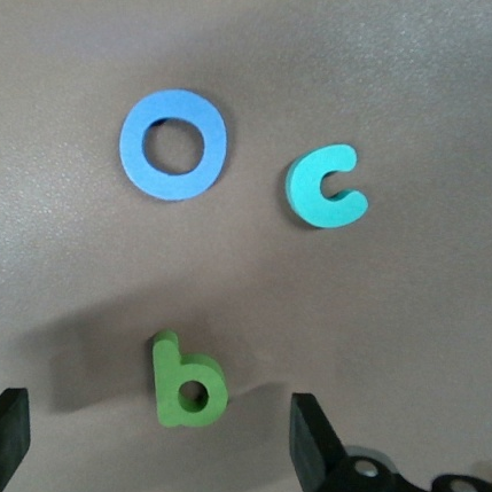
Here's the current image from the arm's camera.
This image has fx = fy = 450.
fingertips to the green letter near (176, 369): 26 millimetres
